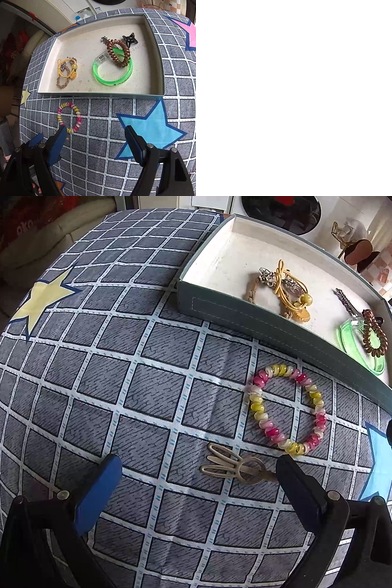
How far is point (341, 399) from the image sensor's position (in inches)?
5.31

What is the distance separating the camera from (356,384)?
0.131 metres

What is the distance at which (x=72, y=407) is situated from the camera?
4.73 inches

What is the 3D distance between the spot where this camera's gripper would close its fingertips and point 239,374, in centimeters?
6.3

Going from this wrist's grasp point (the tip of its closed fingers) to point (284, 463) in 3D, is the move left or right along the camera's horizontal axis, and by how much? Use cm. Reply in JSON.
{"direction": "right", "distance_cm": 5.0}

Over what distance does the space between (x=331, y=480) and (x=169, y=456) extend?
13.5 cm

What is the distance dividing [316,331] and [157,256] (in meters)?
0.194

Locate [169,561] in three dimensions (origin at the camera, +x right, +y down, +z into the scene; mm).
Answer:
(-20, 121, 91)

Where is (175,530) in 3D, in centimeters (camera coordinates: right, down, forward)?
(-1.5, 9.2, 9.9)

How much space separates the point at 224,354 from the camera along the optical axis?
138 mm

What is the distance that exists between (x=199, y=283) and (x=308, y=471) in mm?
189

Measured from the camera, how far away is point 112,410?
122mm

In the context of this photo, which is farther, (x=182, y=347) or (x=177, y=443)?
(x=182, y=347)

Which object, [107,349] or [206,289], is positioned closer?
[206,289]

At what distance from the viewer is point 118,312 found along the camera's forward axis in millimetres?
146

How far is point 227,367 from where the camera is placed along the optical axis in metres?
0.135

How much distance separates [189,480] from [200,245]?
0.260 metres

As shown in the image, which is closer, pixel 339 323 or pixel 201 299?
pixel 201 299

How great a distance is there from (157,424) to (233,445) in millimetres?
52

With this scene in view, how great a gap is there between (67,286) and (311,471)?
0.316m

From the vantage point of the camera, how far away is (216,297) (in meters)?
0.116

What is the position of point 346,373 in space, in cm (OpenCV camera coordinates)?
(13.4, -1.9, 12.5)

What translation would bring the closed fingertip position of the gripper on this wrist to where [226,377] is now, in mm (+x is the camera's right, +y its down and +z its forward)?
(20, -52, 4)

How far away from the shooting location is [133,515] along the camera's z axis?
10.1cm

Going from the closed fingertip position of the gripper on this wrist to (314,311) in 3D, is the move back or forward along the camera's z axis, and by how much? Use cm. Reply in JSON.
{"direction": "forward", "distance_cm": 3.0}
